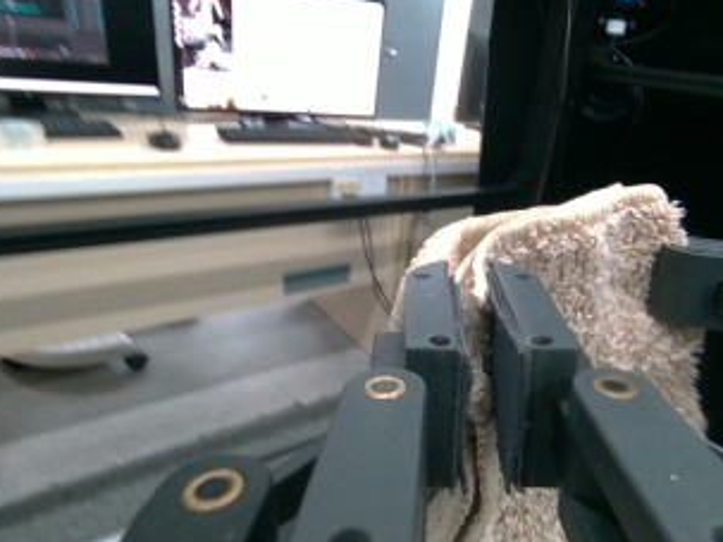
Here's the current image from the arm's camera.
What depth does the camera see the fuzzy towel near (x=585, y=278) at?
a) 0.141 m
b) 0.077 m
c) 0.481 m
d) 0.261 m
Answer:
a)
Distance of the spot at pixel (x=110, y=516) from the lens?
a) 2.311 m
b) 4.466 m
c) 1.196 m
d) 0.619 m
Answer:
c)
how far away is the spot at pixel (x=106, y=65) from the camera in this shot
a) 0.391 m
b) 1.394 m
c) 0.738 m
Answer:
b)
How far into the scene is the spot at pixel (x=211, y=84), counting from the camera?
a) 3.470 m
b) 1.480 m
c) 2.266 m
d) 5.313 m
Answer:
b)
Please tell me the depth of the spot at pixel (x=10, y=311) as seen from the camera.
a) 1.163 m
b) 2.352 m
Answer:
a)
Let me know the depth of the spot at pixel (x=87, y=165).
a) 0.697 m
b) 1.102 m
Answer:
b)
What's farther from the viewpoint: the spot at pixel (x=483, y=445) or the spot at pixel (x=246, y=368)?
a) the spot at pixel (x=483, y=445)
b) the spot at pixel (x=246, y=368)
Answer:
b)
